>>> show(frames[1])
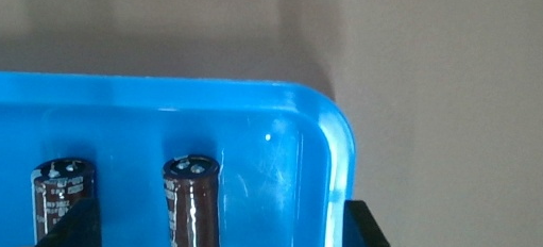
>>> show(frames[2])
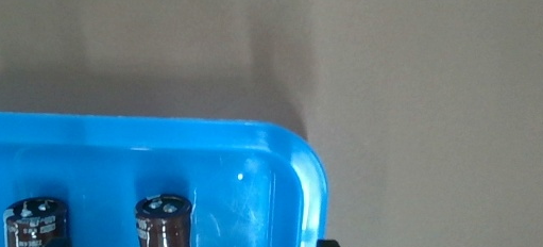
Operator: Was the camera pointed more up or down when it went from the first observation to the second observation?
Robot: up
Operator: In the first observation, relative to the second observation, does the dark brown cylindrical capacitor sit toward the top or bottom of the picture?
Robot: top
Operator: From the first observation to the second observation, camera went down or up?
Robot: up
